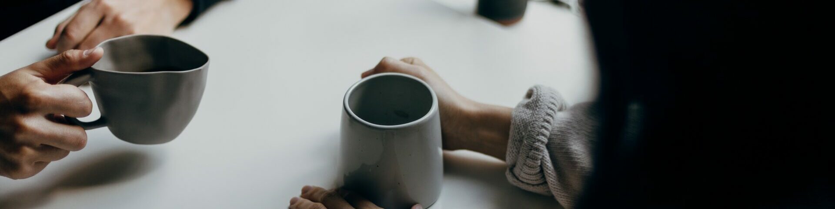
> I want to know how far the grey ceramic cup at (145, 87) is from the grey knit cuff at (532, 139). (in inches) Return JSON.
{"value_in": 12.4}
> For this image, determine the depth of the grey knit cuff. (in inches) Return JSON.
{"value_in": 22.1}
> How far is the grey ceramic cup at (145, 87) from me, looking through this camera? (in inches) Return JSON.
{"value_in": 20.3}
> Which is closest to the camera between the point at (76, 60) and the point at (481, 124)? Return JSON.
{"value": "point at (76, 60)"}
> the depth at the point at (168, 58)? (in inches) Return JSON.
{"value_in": 23.2}
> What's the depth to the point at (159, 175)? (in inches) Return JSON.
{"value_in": 22.5}
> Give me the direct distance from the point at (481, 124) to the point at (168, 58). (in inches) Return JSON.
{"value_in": 11.4}
